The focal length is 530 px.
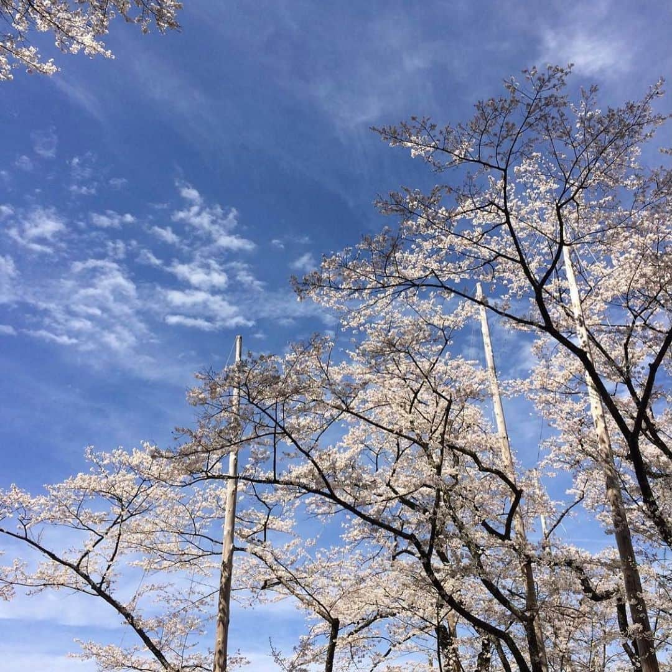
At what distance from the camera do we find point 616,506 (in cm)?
727

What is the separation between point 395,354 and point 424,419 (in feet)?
4.02

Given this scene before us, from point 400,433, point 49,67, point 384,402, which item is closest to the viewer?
point 49,67

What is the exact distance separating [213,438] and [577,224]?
6.11 metres

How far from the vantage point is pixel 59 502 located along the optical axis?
11516mm

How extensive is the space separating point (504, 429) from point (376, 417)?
273cm

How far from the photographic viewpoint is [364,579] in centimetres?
1241

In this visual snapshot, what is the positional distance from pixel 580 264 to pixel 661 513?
4397 millimetres

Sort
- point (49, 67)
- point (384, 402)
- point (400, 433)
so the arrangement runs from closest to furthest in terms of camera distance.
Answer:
point (49, 67) → point (400, 433) → point (384, 402)

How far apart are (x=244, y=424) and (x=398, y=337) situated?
3.06 m

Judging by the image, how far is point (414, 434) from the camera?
960 cm

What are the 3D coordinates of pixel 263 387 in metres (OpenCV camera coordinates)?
(-1.06, 0.76, 7.68)

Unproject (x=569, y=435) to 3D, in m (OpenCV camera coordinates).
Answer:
(4.94, 2.10, 11.13)

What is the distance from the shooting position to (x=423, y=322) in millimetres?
9055

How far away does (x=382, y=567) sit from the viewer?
1114 centimetres

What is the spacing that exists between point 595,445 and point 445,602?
14.7 ft

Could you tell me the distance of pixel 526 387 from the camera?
1156 centimetres

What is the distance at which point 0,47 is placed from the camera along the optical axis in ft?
15.3

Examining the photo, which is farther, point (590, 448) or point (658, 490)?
point (590, 448)

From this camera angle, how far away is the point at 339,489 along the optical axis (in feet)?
27.4

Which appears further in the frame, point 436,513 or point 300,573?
point 300,573

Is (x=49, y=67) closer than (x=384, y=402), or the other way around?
(x=49, y=67)

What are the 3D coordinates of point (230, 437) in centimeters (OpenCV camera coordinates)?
(-155, 150, 774)
